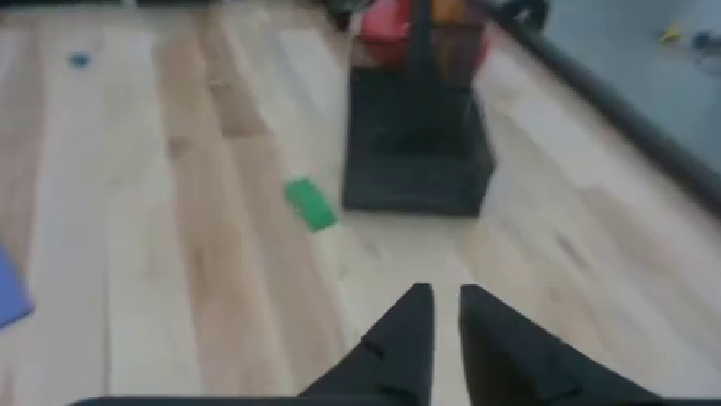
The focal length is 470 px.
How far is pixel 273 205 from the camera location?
13.87 inches

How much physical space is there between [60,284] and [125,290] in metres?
0.039

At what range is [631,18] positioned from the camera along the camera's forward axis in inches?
112.25

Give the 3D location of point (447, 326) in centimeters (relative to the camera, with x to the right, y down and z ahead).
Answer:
(5.4, 7.6, 28.4)

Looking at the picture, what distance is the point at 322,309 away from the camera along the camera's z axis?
0.290 metres

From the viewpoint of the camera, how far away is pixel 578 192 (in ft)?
1.239

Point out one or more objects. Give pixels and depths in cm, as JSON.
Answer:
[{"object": "eraser", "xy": [311, 205], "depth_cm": 34.7}]

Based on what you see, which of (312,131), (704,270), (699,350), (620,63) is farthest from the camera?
(620,63)

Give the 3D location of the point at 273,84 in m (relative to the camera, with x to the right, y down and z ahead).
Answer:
(-0.082, -0.113, 0.467)

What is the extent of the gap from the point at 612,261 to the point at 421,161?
0.158 m

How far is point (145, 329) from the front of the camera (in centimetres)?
27.7

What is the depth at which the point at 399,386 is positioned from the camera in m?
0.060

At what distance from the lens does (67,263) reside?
30.8cm

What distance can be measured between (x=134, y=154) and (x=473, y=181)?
264 millimetres

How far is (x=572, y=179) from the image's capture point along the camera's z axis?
39.0 cm

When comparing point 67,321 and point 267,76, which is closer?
point 67,321

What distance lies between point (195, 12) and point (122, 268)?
0.371m

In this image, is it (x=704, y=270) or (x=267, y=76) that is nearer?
(x=704, y=270)
